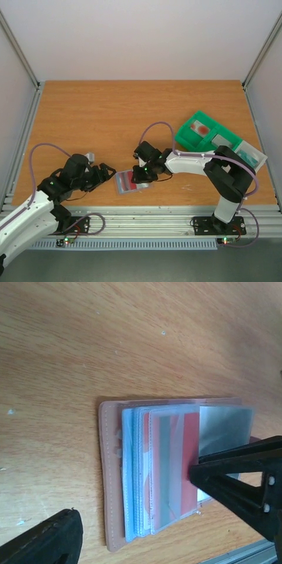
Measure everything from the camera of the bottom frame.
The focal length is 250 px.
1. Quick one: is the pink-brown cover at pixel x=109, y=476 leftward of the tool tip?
Yes
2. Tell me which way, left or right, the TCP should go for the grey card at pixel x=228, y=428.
right
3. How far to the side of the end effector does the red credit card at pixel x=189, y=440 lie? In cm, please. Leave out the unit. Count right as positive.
+0.8
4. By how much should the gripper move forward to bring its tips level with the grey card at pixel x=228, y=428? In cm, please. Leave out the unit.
14.5
